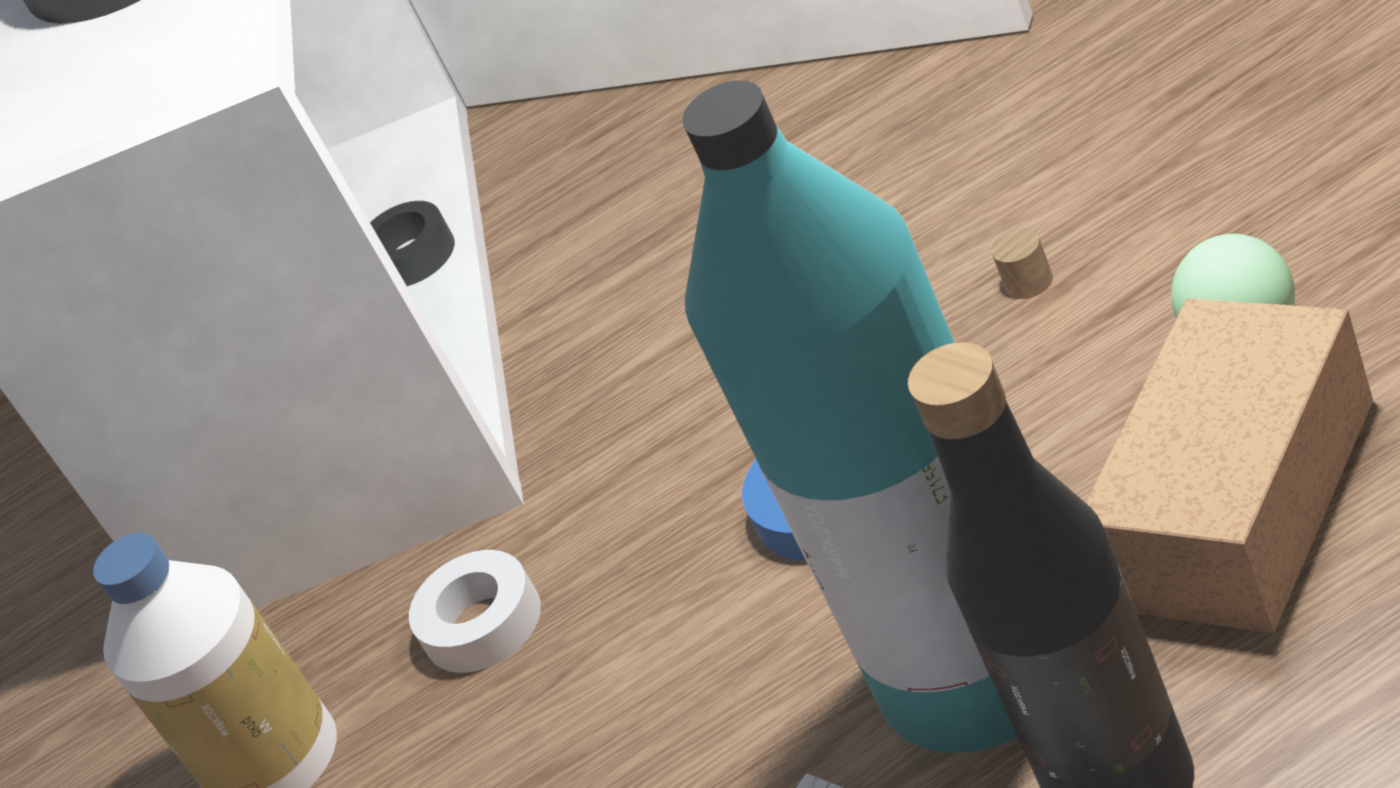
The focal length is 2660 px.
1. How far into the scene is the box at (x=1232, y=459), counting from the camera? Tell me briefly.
It's roughly 1081 mm from the lens.
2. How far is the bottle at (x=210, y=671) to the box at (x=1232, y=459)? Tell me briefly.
Close to 449 mm.
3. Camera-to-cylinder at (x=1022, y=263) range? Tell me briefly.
The camera is 1270 mm from the cylinder at (x=1022, y=263).
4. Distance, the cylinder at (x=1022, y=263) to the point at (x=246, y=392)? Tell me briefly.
Around 372 mm, point to point.
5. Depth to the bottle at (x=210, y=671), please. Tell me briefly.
Looks like 1164 mm.
